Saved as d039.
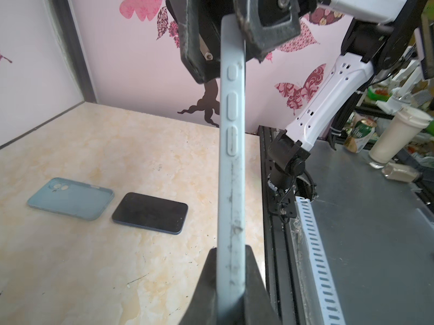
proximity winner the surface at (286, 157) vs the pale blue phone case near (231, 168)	The pale blue phone case near (231, 168).
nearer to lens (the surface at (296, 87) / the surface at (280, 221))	The surface at (280, 221).
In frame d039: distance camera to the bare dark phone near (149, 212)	411 mm.
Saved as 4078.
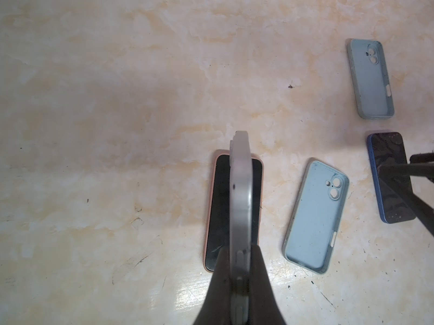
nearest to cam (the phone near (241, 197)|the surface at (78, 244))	The phone near (241, 197).
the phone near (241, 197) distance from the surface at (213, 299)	32 mm.
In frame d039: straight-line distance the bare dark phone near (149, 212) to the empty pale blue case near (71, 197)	180 mm.
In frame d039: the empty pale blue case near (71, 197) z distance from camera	427 mm.
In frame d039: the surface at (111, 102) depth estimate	811 mm.
